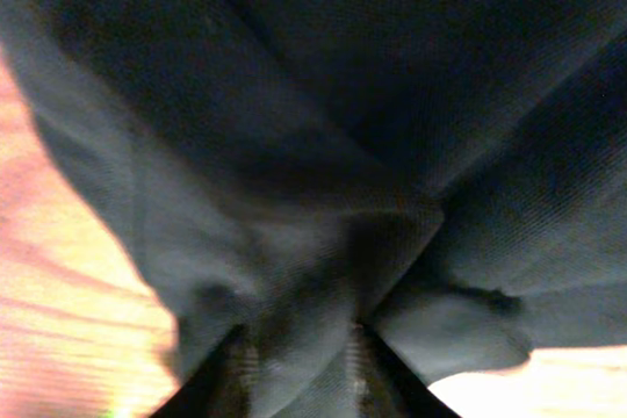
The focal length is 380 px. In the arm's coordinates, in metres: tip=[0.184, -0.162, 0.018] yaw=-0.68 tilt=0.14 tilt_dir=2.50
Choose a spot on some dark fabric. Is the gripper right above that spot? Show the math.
Dark fabric: at (383, 163)
Going straight down, the gripper lands at: (307, 300)
Offset right in the picture ~ 0.019 m
Offset up in the picture ~ 0.039 m
Picture right, in the arm's axes = (cos(yaw), sin(yaw)) = (cos(-0.68), sin(-0.68)) = (0.778, -0.629)
Picture up, in the arm's axes = (-sin(yaw), cos(yaw)) = (0.629, 0.778)
Move = offset right * picture right + offset up * picture up = 0.019 * (0.778, -0.629) + 0.039 * (0.629, 0.778) = (0.039, 0.018) m
Target = tip + move = (0.184, -0.162) + (0.039, 0.018) = (0.223, -0.144) m
Distance to move = sqrt(0.039**2 + 0.018**2) = 0.043 m
Lined up (within 0.02 m)? 0.043 >= 0.02, so no
